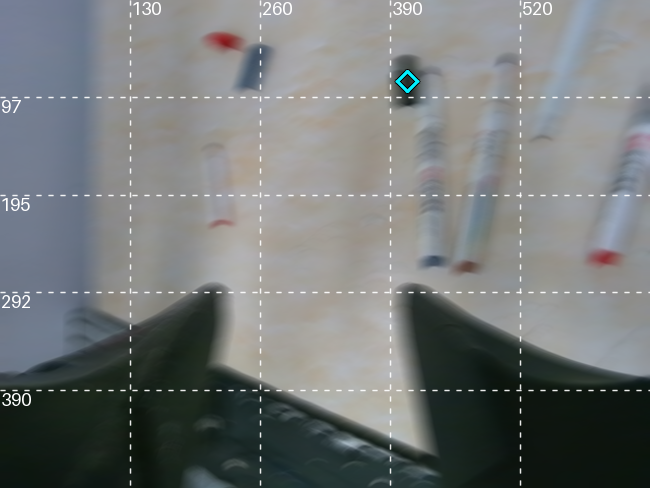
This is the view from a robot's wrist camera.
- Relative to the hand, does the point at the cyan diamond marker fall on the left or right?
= right
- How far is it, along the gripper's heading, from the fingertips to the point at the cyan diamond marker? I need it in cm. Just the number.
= 18.1
